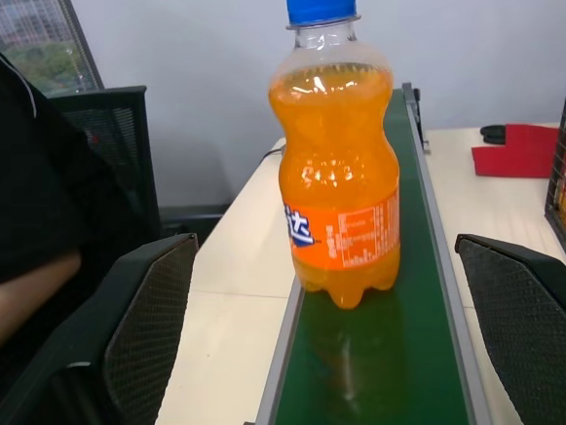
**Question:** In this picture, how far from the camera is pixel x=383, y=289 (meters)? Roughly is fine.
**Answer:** 0.21 meters

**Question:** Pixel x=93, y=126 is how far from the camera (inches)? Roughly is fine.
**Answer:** 30 inches

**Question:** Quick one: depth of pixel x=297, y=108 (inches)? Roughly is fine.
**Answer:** 7 inches

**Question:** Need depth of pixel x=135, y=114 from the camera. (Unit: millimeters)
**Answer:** 750 millimeters

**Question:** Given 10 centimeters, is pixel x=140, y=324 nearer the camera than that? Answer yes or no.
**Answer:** Yes

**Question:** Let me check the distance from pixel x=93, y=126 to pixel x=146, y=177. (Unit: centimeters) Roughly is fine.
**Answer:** 15 centimeters

